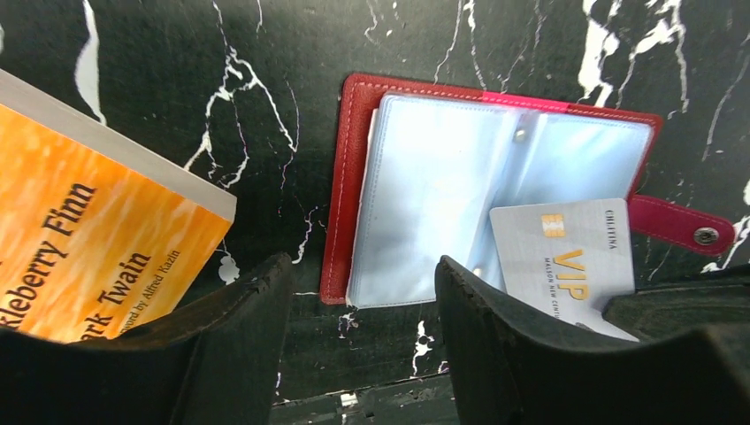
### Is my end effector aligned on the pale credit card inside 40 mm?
No

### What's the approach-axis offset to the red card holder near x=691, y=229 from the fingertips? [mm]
30 mm

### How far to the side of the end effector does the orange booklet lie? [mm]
Left 80 mm

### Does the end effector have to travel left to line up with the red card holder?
No

